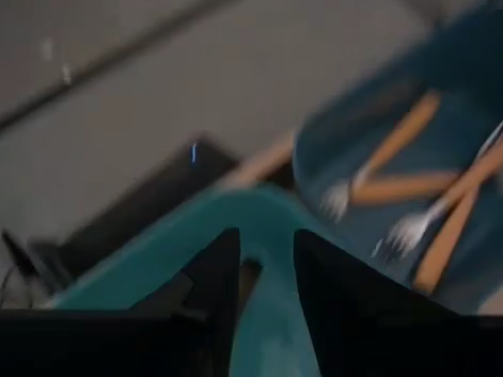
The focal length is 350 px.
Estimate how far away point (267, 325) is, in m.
0.310
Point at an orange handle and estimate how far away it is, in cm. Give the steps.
Position in the image: (390, 189)
Edge pixels: (352, 194), (454, 180)
Size in the image = √((454 − 352)² + (194 − 180)²) = 103 px
Real size ≈ 10.5 cm
Depth = focal length × real size ÷ size in the image = 350 × 10.5 ÷ 103 = 35.7 cm
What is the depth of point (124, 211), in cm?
34.0
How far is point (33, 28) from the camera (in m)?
1.487
